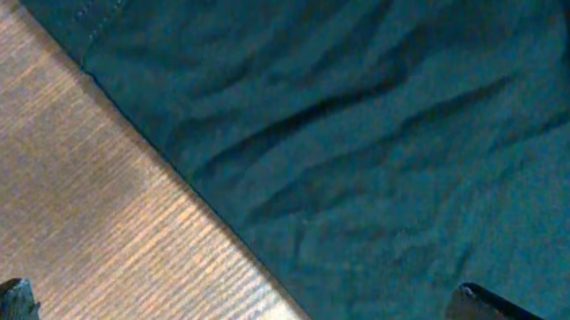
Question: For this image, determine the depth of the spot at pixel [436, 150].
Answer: Roughly 8.4 inches

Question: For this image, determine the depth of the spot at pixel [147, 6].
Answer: Roughly 7.1 inches

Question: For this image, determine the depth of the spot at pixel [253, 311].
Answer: Roughly 7.4 inches

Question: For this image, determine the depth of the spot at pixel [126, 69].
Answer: Roughly 7.0 inches

